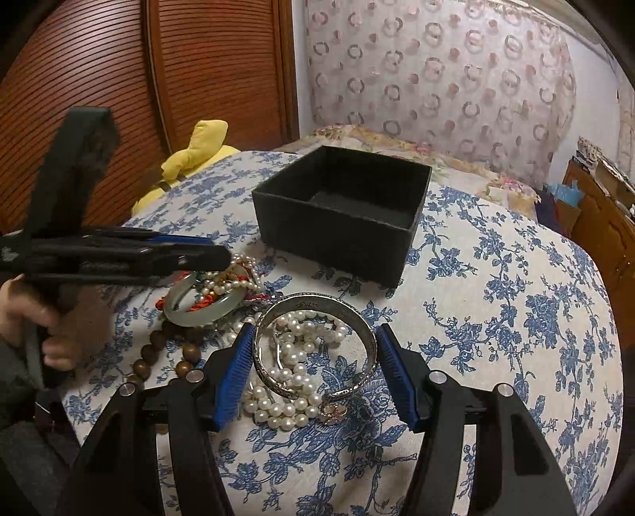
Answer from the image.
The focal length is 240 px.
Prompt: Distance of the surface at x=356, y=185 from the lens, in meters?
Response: approximately 0.266 meters

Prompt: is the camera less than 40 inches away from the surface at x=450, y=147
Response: nope

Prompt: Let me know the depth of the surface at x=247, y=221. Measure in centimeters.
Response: approximately 25.5 centimeters

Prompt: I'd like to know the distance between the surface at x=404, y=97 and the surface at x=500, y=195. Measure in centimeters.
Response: approximately 124.0 centimeters

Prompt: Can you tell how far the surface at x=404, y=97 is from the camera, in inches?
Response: approximately 59.3 inches

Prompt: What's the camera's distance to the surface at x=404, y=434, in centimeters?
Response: approximately 10.9 centimeters

